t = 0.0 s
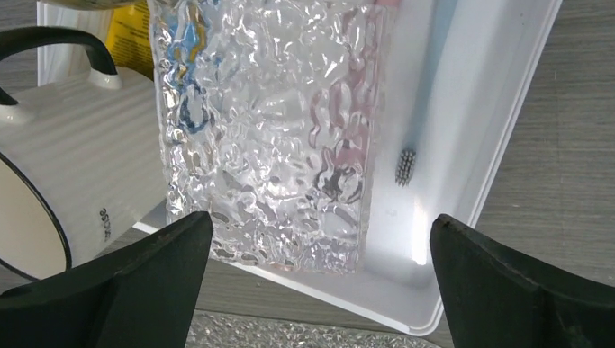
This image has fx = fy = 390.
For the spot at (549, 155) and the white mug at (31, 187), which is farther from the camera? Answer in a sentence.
The spot at (549, 155) is deeper.

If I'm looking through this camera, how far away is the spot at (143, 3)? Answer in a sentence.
I'd say 0.222 m.

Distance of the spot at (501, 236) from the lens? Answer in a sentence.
Its depth is about 0.221 m.

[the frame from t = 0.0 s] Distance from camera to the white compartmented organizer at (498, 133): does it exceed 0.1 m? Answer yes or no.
yes

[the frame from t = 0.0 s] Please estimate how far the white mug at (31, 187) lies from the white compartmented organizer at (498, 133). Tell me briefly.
0.203 m

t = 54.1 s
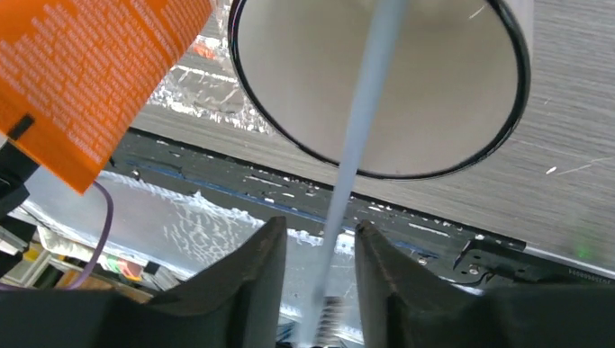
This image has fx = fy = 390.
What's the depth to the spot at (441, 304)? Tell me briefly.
Estimated at 0.064 m.

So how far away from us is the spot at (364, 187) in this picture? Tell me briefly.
0.346 m from the camera.

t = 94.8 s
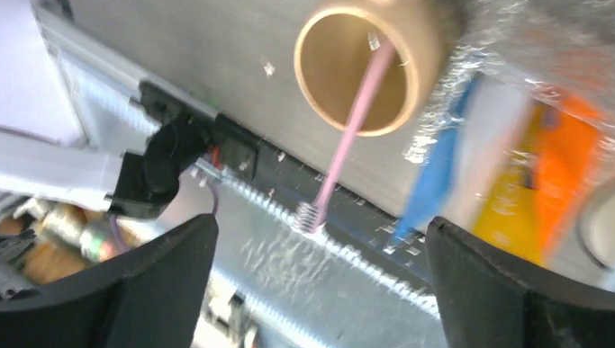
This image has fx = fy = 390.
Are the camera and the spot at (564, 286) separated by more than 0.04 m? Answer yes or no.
yes

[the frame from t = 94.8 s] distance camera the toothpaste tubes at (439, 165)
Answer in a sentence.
Its depth is about 0.224 m.

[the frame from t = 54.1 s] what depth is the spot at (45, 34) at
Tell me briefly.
Roughly 0.092 m from the viewpoint.

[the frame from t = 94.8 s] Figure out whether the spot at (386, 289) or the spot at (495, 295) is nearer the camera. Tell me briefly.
The spot at (495, 295).

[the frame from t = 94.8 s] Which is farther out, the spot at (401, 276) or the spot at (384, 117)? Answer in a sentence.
The spot at (401, 276) is deeper.

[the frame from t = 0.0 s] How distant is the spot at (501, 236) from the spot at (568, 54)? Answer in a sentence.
I'd say 0.104 m.

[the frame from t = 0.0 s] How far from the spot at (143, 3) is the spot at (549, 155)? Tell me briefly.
Somewhere around 0.238 m.

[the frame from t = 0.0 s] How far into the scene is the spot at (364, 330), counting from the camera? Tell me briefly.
Roughly 0.265 m from the viewpoint.

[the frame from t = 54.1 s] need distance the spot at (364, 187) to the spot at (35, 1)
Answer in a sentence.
It comes to 0.283 m.

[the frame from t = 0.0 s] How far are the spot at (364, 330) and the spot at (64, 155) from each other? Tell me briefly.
Straight line: 0.207 m.

